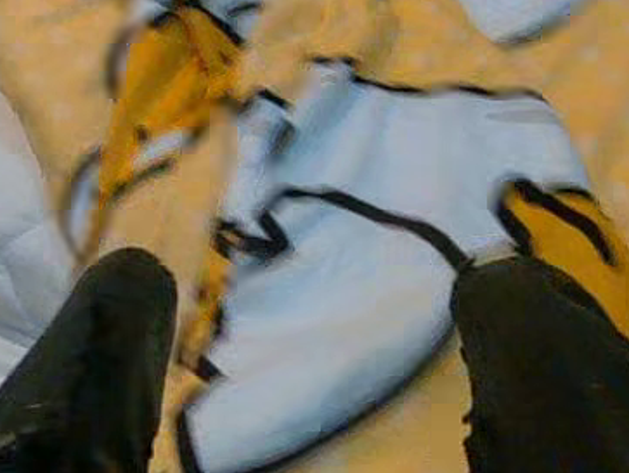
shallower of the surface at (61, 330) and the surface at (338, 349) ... the surface at (61, 330)
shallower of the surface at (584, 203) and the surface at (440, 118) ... the surface at (584, 203)
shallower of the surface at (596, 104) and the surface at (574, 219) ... the surface at (574, 219)
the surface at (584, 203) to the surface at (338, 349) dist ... 100 mm
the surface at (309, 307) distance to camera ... 237 mm
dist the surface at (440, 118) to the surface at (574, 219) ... 71 mm
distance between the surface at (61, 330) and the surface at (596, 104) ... 267 mm
